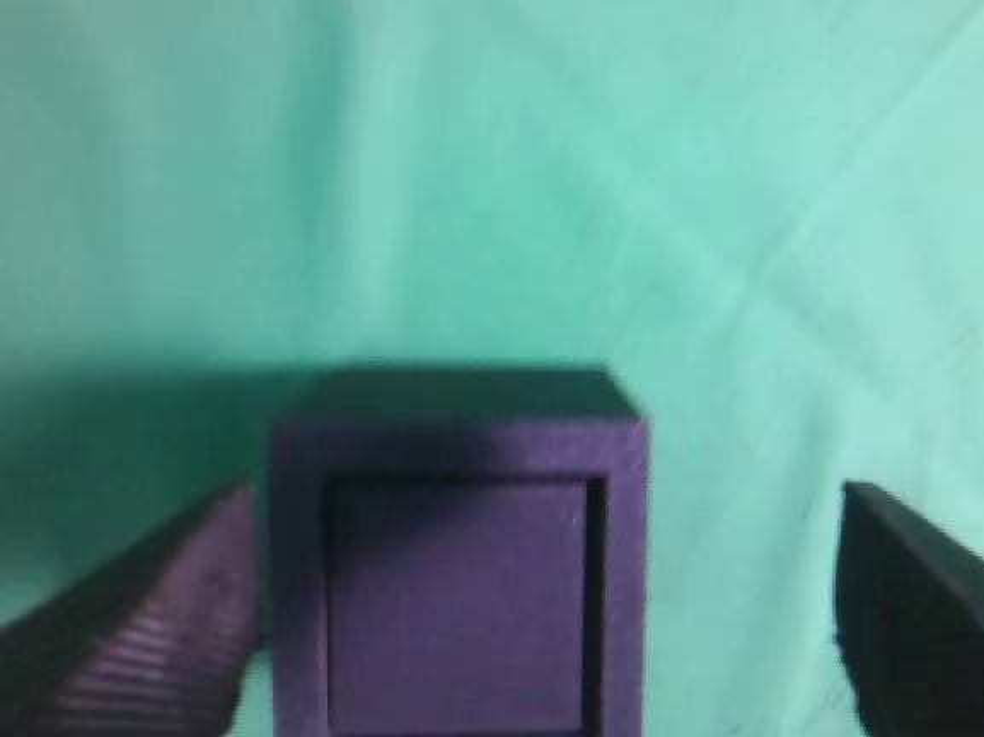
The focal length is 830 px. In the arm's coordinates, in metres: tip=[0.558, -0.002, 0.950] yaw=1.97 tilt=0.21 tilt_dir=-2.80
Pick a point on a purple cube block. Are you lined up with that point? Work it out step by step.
Purple cube block: at (457, 604)
Going straight down, the gripper lands at: (527, 286)
Gap right in the picture ~ -0.017 m
Gap up in the picture ~ -0.053 m
Picture right, in the arm's axes = (cos(yaw), sin(yaw)) = (cos(1.97), sin(1.97)) = (-0.389, 0.921)
Picture up, in the arm's axes = (-sin(yaw), cos(yaw)) = (-0.921, -0.389)
Move = gap right * picture right + gap up * picture up = -0.017 * (-0.389, 0.921) + (-0.053) * (-0.921, -0.389) = (0.055, 0.005) m
New position = tip + move = (0.558, -0.002) + (0.055, 0.005) = (0.613, 0.003) m
Distance to move = sqrt(0.055**2 + 0.005**2) = 0.055 m
Lined up (within 0.02 m)? 0.055 >= 0.02, so no
